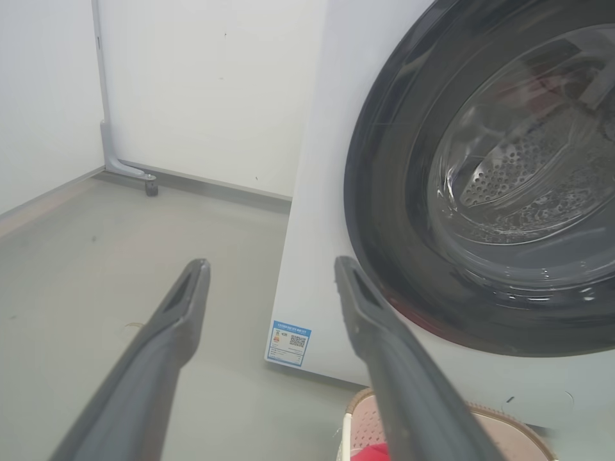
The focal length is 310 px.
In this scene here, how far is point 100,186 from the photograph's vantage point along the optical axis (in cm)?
114.1

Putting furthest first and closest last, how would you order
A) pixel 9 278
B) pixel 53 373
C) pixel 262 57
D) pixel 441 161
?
1. pixel 262 57
2. pixel 9 278
3. pixel 53 373
4. pixel 441 161

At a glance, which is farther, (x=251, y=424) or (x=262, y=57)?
(x=262, y=57)

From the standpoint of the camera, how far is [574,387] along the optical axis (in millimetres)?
510

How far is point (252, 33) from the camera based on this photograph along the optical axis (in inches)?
34.61

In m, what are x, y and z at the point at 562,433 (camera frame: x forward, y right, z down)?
(0.610, 0.498, 0.398)

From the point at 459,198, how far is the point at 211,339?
1.739 ft

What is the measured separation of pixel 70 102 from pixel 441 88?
1086mm

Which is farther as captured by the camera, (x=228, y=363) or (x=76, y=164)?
(x=76, y=164)

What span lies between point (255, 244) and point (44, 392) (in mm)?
634

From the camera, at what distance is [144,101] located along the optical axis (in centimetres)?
103.0

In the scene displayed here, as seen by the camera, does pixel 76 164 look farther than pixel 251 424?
Yes

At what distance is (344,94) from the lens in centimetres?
35.2

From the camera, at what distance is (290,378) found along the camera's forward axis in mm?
597

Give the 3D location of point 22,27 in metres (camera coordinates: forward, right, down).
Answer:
(0.708, -0.710, -0.513)

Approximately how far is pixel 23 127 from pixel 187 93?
0.470 m

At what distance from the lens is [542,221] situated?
0.411 m

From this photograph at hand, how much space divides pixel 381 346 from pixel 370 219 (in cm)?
31.9

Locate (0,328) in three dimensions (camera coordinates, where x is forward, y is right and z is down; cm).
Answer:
(54.7, -61.5, 19.7)

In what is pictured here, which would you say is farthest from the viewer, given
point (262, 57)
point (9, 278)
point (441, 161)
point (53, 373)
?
point (262, 57)

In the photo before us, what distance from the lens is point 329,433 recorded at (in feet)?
1.710

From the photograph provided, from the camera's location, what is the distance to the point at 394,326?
76 mm

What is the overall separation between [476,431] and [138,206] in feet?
3.894
